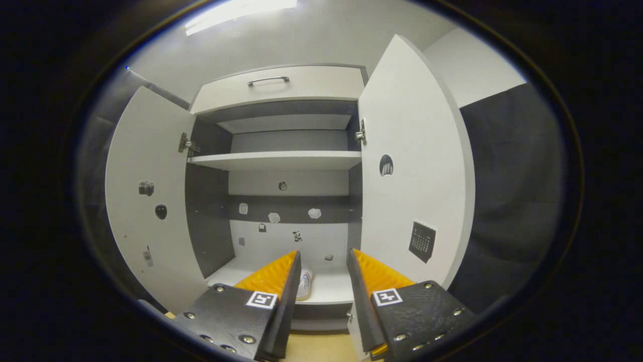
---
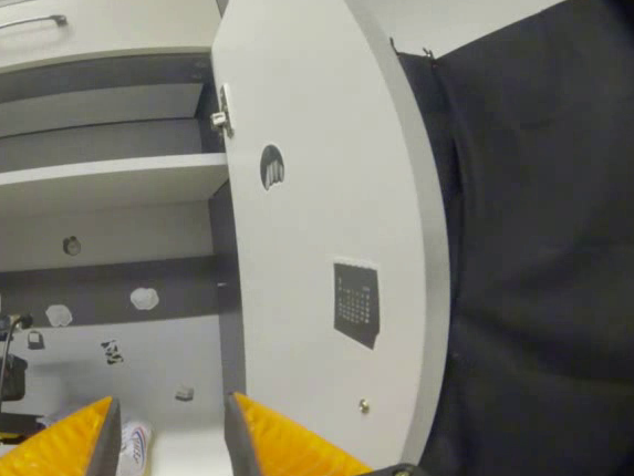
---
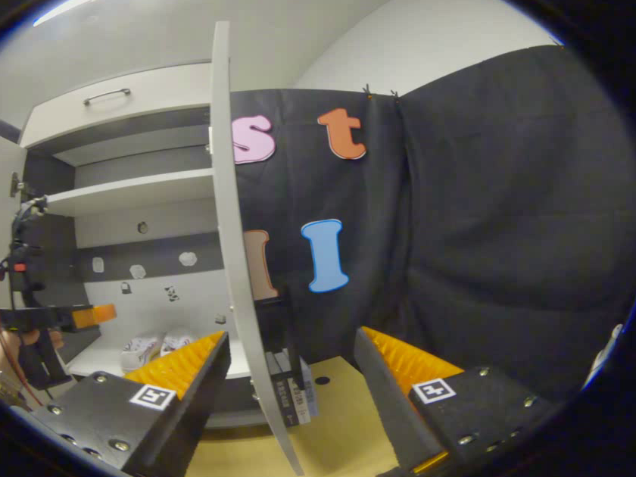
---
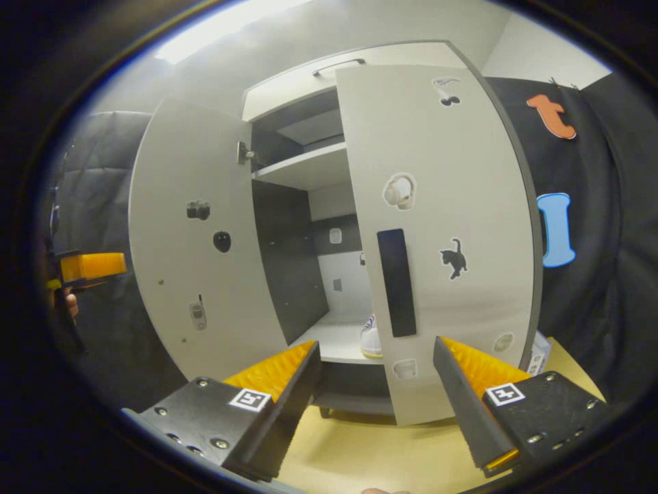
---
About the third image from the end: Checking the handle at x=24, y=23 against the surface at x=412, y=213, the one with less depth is the surface at x=412, y=213.
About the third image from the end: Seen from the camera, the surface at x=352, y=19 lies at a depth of 5.4 inches.
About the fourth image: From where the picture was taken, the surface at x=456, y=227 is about 10.5 inches away.
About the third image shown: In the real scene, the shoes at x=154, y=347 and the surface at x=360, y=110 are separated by 48.6 inches, point to point.
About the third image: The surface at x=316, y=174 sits 34.8 inches from the camera.
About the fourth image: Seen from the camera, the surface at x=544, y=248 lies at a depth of 19.4 inches.
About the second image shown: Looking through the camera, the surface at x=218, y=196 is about 19.5 inches away.
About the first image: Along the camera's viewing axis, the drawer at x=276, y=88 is 12.8 inches out.
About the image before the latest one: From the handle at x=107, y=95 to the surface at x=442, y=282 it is 47.1 inches.
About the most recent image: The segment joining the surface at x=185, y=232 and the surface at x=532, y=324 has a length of 22.7 inches.
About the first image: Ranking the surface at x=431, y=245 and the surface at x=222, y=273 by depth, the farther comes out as the surface at x=222, y=273.
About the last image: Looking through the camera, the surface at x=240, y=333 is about 13.5 inches away.
